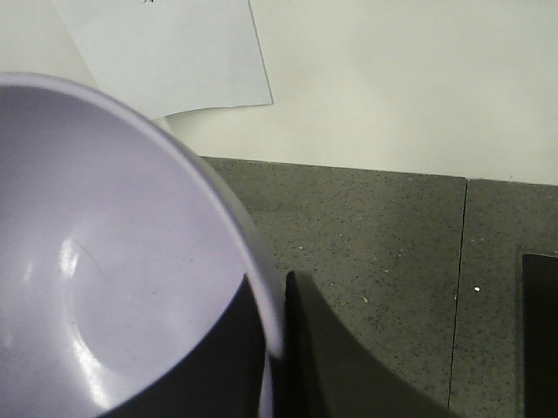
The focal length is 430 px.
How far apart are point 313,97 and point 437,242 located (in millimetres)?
226

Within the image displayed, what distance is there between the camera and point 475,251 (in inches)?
18.55

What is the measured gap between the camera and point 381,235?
50.8 centimetres

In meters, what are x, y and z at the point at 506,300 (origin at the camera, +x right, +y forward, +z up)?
(0.223, 0.431, -0.102)

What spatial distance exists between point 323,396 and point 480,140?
499 mm

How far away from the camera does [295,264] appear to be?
506 millimetres

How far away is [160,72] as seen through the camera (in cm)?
53.9

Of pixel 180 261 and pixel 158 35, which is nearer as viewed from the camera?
pixel 180 261

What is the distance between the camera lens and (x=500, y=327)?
0.41m

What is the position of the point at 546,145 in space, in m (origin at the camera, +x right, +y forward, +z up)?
(0.288, 0.475, 0.055)

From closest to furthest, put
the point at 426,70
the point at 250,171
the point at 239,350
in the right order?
the point at 239,350 → the point at 426,70 → the point at 250,171

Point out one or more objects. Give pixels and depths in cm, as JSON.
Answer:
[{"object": "tilted lavender bowl", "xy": [105, 262], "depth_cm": 15.4}]

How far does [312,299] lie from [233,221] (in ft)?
0.08

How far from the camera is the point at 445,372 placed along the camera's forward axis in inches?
15.71

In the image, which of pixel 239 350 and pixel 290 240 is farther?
pixel 290 240

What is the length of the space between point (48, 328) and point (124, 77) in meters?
0.45

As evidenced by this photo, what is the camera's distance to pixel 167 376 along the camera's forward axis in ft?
0.23

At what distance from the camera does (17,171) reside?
0.14 m
